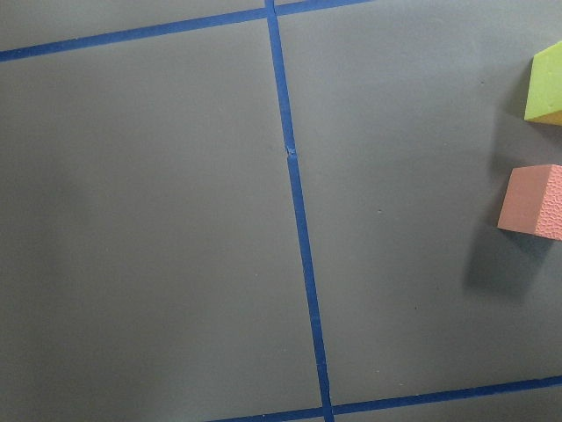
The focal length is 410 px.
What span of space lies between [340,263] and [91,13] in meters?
0.342

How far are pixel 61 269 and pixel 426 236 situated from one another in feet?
1.195

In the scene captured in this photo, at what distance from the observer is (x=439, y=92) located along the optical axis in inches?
15.31

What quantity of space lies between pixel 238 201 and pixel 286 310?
118 mm

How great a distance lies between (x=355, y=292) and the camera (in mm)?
403

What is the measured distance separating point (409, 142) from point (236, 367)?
0.919 ft

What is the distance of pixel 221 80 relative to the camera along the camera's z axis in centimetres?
39.4

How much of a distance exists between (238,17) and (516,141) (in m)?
0.291

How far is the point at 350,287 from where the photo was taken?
1.323 ft

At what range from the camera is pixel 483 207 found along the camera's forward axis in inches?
15.53

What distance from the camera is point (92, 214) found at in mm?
405

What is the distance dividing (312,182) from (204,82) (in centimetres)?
14.2

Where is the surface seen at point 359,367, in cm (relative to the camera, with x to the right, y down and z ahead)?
(7.8, 15.4, 40.8)

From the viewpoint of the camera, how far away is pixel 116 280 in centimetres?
40.9

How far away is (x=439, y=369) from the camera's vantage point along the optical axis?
1.332ft

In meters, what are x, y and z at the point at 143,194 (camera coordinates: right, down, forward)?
(-0.136, -0.018, 0.403)

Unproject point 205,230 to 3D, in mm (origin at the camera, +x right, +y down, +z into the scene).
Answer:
(-75, 17, 403)

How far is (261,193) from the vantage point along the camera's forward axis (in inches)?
15.74
